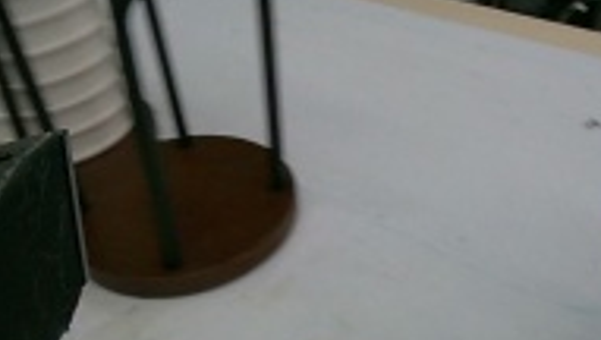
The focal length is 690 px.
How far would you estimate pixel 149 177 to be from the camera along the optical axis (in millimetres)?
250

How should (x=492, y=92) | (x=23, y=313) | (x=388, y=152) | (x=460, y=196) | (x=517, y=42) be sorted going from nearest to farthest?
(x=23, y=313), (x=460, y=196), (x=388, y=152), (x=492, y=92), (x=517, y=42)

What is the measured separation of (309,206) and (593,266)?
0.124 metres

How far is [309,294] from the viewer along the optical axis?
0.272m

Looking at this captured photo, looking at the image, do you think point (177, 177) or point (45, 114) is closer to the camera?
point (45, 114)

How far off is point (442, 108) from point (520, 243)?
4.58 inches

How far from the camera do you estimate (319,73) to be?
427mm

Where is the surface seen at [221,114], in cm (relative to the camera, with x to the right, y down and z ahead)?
(-4.5, -3.1, 39.6)

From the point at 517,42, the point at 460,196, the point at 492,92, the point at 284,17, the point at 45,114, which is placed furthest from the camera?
the point at 284,17

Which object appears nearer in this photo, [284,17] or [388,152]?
[388,152]

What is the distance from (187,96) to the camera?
41.8 centimetres

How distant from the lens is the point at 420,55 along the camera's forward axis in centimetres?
43.7

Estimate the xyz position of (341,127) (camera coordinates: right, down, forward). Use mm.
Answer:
(22, -23, 374)

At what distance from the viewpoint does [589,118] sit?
1.188 ft

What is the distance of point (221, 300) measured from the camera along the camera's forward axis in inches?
10.78

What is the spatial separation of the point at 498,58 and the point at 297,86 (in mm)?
126

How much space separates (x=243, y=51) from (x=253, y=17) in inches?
2.34

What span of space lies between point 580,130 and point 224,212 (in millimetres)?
189

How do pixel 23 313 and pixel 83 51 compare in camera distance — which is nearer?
pixel 23 313

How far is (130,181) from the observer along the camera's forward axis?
32.8 cm

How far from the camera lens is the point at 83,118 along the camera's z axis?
13.22 inches

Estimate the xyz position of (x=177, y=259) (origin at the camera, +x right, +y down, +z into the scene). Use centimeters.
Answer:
(-4.9, 3.6, 27.2)

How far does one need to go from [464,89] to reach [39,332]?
0.341 metres
